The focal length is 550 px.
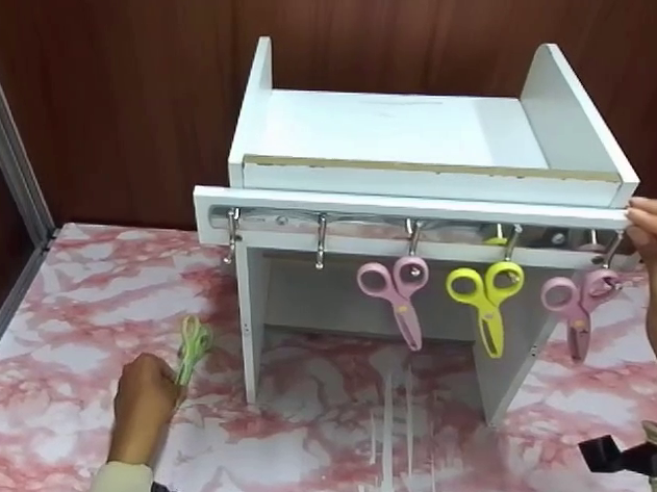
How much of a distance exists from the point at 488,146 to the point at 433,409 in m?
0.351

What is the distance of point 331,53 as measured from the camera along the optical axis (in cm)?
73.1

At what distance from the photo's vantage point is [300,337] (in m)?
0.818

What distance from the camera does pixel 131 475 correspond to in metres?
0.531

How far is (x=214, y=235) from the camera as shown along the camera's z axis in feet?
1.600

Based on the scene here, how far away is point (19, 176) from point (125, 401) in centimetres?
48.2

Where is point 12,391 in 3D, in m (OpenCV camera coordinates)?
(-0.436, 0.202, 0.706)

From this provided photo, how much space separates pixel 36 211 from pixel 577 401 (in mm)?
896

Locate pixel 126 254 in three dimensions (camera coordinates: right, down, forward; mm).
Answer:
(-347, 14, 904)

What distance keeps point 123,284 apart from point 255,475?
378mm

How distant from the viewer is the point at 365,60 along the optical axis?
735 mm

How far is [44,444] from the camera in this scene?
0.661 metres

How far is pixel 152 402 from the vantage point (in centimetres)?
60.5

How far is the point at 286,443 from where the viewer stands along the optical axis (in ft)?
2.289

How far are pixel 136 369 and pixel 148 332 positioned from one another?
16.2 cm

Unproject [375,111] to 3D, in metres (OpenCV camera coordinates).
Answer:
(0.053, -0.158, 0.655)

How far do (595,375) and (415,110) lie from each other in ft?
1.466

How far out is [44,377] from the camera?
0.724 m
